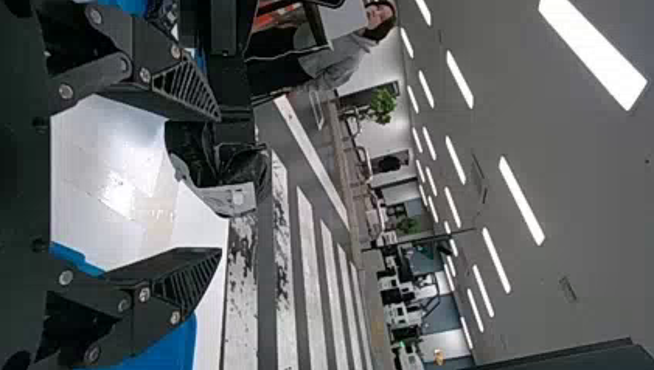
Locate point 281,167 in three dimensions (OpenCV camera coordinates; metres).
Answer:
(-0.495, -0.197, 3.728)

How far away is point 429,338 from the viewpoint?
35.123ft

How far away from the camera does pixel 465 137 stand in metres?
6.265

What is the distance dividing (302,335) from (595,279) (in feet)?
9.295

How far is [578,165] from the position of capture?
9.985 feet

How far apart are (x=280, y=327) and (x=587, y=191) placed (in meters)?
2.943

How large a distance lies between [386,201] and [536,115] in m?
6.493

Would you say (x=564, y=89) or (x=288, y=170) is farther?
(x=288, y=170)

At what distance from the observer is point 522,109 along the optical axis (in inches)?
152.71

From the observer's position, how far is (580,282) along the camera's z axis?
11.315ft

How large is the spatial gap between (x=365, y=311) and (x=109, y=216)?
6.776 metres

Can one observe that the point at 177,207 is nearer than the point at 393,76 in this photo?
Yes

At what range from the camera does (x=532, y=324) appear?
5155 mm

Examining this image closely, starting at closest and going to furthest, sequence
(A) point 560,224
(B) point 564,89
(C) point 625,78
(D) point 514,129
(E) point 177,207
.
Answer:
(E) point 177,207
(C) point 625,78
(B) point 564,89
(A) point 560,224
(D) point 514,129

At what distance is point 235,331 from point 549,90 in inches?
138.80

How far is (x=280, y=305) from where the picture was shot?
2.731 meters

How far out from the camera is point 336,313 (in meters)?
4.391

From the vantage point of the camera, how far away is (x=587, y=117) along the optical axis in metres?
2.773

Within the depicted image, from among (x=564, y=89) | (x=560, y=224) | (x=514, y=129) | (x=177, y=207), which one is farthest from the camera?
(x=514, y=129)

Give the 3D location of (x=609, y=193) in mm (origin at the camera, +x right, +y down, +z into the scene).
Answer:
(2321, 70, 2705)

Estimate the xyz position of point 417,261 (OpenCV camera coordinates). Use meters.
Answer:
(2.809, 2.401, 10.477)

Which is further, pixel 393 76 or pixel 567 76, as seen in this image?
pixel 393 76

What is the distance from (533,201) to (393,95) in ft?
20.241
